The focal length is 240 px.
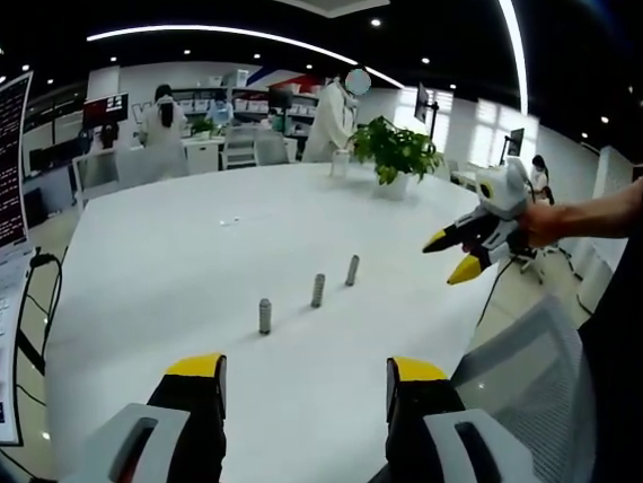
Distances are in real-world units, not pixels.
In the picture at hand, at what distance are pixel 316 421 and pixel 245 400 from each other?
0.081 metres

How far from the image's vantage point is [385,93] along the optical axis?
5.268 m

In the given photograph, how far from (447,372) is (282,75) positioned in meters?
6.502

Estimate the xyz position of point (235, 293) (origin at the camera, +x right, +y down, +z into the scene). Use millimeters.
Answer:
(-139, 84, 360)

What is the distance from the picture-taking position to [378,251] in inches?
21.54

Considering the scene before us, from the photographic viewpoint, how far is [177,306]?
0.311 metres

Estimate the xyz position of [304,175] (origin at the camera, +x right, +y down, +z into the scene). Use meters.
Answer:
(-0.084, -0.322, 1.132)

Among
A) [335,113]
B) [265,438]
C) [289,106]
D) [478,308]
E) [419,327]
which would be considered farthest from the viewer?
[289,106]

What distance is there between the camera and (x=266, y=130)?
2588mm

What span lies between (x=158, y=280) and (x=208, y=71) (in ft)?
19.291

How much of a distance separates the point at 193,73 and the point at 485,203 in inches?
237.41

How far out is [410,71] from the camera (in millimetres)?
4394

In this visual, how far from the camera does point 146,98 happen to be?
11.313ft

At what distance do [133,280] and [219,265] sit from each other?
0.577 feet

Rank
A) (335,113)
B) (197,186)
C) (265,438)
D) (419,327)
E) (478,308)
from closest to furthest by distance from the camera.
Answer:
(265,438) < (419,327) < (478,308) < (197,186) < (335,113)

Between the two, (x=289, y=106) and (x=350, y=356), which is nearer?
(x=350, y=356)

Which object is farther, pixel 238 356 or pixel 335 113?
pixel 335 113

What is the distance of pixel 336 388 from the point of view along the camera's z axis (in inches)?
9.47

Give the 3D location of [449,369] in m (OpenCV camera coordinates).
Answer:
(0.185, 0.180, 0.269)

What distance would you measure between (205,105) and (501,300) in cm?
617.0

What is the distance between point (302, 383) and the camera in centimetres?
24.3

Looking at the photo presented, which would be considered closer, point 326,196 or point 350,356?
point 350,356

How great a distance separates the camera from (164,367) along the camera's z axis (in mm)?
216
